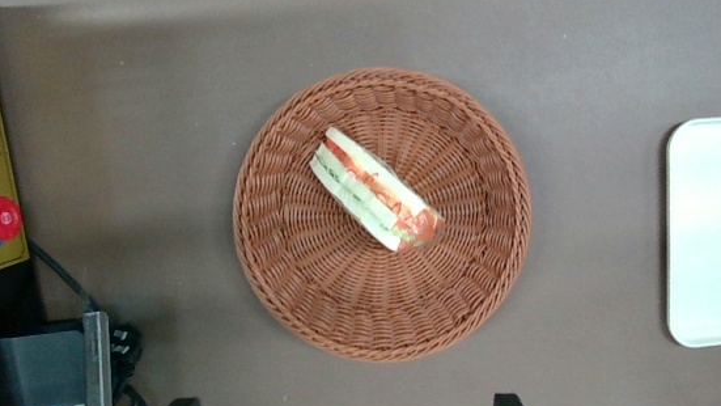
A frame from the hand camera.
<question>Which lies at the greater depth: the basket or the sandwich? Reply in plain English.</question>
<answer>I think the basket.</answer>
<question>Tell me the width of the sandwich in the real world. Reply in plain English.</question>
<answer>It's about 54 mm across.</answer>
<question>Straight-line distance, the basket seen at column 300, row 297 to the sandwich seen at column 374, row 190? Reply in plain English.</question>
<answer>161 mm</answer>
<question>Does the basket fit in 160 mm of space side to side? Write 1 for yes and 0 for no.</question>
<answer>0</answer>
